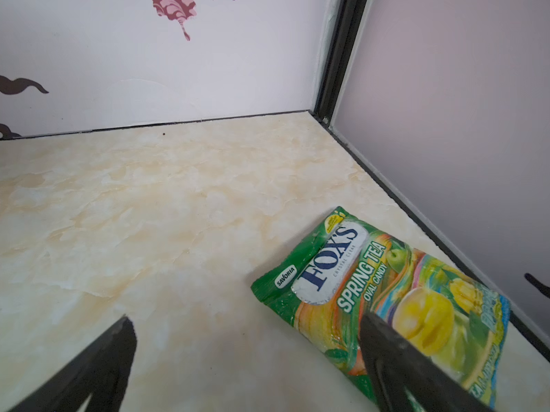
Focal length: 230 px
Which is farther from the spot the photo was taken from, the spot at <395, 336> or the spot at <419, 321>?
spot at <419, 321>

Quick one: depth of the flat green-yellow snack packet @ <390, 285>? I need it in meters.
0.20

checking depth order, the spot at <43, 300> or the spot at <264, 158> nearer the camera?
spot at <43, 300>

If I'm looking through this camera, how far away is the spot at <458, 319>? I need it in meters.
0.18

Which object, the spot at <478, 229> or the spot at <277, 338>, has more distance to the camera?
spot at <478, 229>

How far do you reckon the spot at <43, 300> is from the flat green-yellow snack packet @ <390, 285>? I need it in meters.
0.28

